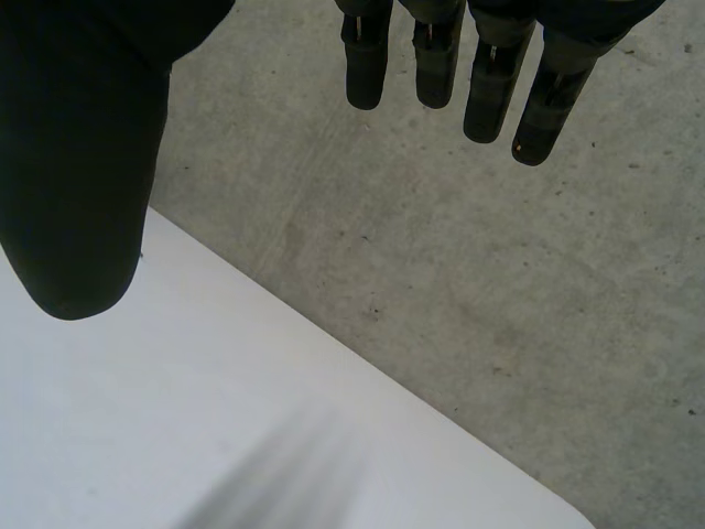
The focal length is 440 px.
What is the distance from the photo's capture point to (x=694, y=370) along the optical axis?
0.571 meters

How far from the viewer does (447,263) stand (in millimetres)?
656

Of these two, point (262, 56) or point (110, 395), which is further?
point (262, 56)

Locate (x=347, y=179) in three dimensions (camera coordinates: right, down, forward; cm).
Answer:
(-0.2, -13.0, 68.9)

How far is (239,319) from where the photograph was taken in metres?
0.598

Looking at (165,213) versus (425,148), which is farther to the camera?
(165,213)

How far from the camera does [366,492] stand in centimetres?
42.1

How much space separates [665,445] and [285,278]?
0.605 metres

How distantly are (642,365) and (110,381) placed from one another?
648 mm

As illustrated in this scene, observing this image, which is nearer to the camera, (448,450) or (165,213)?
(448,450)

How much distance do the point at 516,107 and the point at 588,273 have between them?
25.3cm

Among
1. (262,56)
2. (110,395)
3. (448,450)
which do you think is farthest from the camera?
(262,56)

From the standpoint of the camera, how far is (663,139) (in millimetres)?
558

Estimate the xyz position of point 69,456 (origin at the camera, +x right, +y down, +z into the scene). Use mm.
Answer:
(-193, 135, 297)

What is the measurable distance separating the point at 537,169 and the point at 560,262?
0.136m

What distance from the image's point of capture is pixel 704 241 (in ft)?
1.822

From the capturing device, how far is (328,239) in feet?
2.324

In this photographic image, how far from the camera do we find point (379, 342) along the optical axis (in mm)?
699

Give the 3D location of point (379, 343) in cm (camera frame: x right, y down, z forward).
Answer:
(4.9, 13.2, 69.9)

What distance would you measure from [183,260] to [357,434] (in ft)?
1.231

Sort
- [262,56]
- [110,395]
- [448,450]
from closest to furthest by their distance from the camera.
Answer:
[110,395] → [448,450] → [262,56]

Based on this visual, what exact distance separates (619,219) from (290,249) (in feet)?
1.603

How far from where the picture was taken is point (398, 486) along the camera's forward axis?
0.456 m
